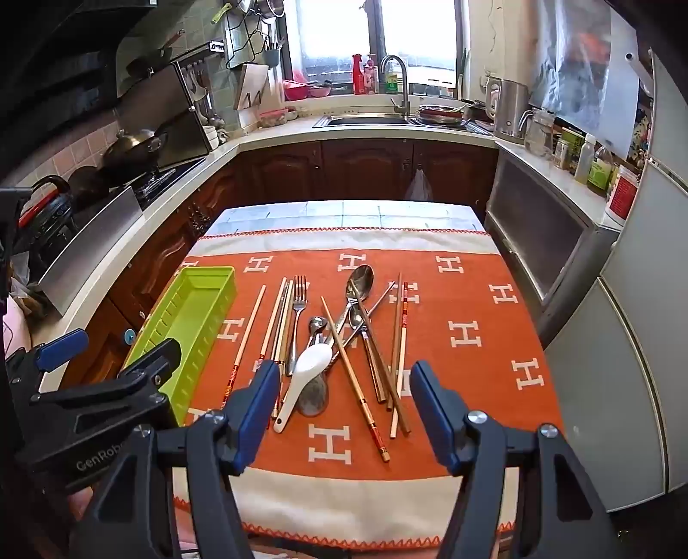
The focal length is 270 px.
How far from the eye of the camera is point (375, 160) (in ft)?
3.115

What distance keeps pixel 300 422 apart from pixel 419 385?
215mm

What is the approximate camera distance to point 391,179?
1.002 meters

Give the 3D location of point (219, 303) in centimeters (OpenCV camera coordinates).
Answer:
(-18.6, 1.1, 36.0)

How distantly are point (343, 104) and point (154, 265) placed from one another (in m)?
1.281

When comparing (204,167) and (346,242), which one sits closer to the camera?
(346,242)

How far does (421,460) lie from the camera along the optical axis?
0.233 metres

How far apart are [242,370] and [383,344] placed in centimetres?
19.1

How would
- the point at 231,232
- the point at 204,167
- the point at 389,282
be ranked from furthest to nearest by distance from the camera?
1. the point at 204,167
2. the point at 231,232
3. the point at 389,282

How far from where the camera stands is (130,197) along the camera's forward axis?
456 mm

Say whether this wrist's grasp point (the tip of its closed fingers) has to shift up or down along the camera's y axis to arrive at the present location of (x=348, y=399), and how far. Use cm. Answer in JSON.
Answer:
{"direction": "down", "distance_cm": 8.4}

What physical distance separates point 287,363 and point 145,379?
0.243m

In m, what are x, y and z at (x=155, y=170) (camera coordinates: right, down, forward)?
(-0.640, -0.429, 0.645)

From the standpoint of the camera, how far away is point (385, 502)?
0.672 ft

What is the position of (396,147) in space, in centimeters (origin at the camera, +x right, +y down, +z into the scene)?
(20.3, -58.5, 90.5)

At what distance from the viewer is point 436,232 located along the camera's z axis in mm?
509

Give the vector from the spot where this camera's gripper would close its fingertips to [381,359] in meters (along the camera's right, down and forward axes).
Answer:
(0.044, 0.040, 0.185)

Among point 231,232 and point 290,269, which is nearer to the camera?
point 290,269

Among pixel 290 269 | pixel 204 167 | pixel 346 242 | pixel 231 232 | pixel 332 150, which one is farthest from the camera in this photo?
pixel 332 150

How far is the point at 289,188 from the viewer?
104.3 cm

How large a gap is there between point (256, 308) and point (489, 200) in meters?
1.062

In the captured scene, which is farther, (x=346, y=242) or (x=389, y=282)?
(x=346, y=242)

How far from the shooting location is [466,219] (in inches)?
21.91

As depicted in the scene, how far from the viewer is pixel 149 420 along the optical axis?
0.073m

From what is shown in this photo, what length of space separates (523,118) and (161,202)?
4.415 feet

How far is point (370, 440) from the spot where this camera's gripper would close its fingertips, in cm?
17.5

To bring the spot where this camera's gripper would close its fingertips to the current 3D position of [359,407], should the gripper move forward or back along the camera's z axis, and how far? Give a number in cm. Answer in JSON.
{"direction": "forward", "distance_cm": 15.3}
